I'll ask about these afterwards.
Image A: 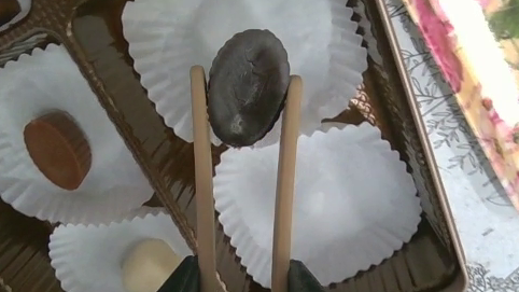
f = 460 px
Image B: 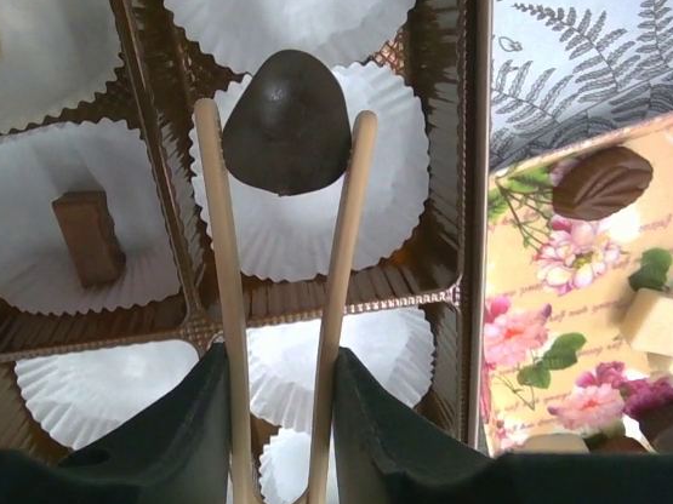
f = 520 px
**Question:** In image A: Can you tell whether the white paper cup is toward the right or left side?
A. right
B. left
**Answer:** B

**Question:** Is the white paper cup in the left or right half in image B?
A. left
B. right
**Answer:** A

